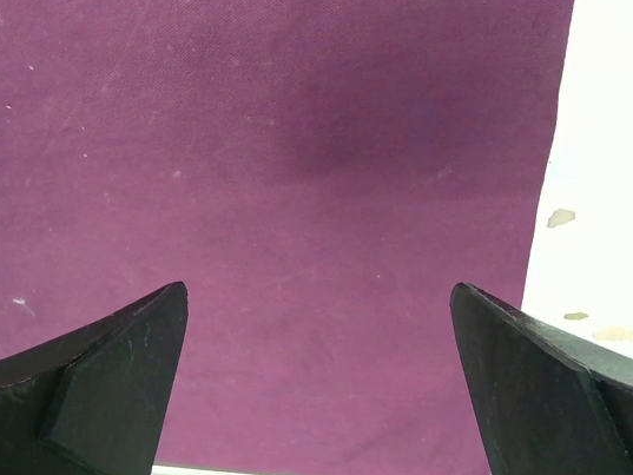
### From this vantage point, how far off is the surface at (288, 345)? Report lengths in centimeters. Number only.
25.2

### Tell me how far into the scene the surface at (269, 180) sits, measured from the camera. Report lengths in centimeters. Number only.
18.6

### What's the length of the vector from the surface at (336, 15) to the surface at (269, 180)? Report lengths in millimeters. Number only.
68

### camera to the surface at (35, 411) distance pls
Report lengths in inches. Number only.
2.8

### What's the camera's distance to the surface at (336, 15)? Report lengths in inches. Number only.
5.7

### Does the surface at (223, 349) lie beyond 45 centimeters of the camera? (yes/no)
No.

